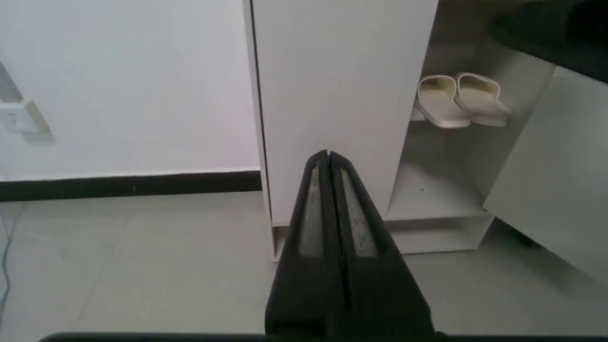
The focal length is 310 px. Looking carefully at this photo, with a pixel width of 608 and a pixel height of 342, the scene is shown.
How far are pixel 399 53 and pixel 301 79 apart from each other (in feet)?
0.466

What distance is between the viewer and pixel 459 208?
2.270 ft

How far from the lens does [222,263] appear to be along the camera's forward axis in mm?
747

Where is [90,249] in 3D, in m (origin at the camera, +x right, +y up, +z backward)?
(-0.528, -0.186, -0.774)

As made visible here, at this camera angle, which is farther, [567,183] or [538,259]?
[538,259]

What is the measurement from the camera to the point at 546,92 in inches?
19.76

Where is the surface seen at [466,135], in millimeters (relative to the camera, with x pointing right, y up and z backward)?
(403, 97, -757)

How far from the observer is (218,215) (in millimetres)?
857

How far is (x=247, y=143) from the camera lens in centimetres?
83.6

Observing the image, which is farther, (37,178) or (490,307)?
(37,178)

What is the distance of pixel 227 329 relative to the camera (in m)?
0.612

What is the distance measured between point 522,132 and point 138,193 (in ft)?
3.097

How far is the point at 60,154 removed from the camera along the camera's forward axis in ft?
2.663

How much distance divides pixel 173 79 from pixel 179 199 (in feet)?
1.146

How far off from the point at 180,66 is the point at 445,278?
2.535 feet

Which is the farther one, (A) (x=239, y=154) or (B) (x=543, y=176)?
(A) (x=239, y=154)

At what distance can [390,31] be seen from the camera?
1.364 feet

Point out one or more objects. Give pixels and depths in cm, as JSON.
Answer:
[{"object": "floor", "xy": [142, 256], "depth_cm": 76.0}]
